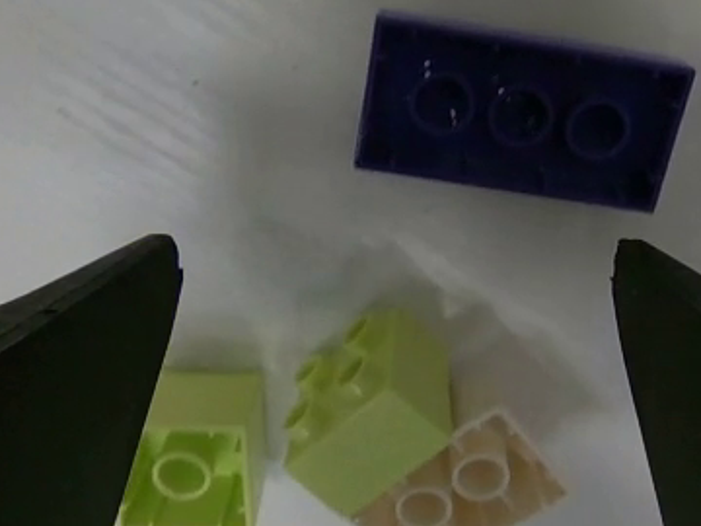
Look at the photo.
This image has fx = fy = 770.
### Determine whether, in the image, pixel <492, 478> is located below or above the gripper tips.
below

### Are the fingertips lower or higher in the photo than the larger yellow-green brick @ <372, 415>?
higher

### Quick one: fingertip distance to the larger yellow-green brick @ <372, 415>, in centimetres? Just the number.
3.4

